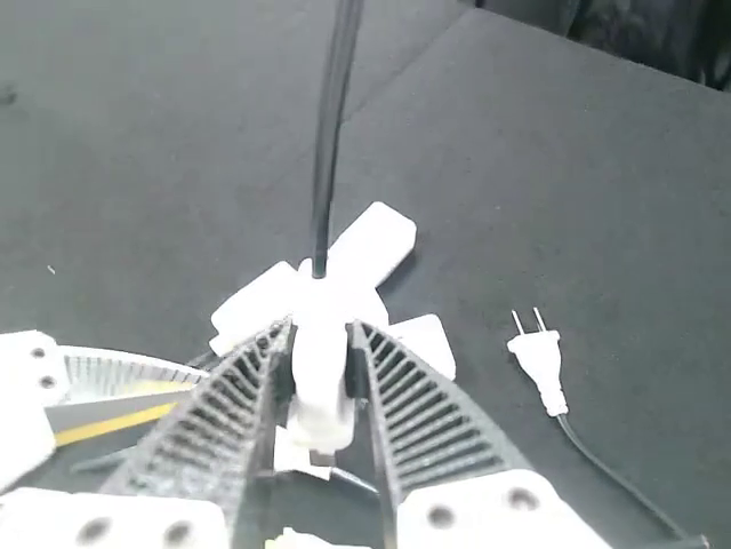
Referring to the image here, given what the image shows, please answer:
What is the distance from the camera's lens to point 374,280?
0.288m

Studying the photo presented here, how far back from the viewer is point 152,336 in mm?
294

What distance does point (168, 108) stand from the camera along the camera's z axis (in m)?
0.412

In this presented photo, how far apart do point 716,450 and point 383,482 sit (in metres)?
0.218

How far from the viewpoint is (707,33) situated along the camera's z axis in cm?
50.4

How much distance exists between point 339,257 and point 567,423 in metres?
0.142

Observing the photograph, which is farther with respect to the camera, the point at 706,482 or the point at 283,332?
the point at 706,482

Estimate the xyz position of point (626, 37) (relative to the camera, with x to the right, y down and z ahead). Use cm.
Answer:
(28.0, -24.0, 54.4)

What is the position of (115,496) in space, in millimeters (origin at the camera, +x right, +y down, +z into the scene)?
(-36, 34, 76)

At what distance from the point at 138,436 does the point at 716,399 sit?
281 millimetres

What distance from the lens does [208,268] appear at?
0.318 m

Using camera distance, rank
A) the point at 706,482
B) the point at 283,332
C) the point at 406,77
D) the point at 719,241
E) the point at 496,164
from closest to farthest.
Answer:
the point at 283,332 < the point at 706,482 < the point at 719,241 < the point at 496,164 < the point at 406,77

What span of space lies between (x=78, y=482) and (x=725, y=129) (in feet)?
1.426

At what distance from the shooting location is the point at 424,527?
0.074 metres

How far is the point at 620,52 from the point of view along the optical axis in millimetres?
557

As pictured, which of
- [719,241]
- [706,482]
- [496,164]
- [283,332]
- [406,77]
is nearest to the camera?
[283,332]

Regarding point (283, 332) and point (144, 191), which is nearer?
point (283, 332)

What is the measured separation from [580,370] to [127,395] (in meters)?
0.206

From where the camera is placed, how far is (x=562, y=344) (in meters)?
0.268

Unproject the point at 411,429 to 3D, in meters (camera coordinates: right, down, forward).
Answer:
(0.010, 0.029, 0.094)

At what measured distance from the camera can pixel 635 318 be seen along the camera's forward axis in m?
0.272

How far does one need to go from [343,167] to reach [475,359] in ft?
0.528

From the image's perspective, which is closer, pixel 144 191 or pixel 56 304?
pixel 56 304
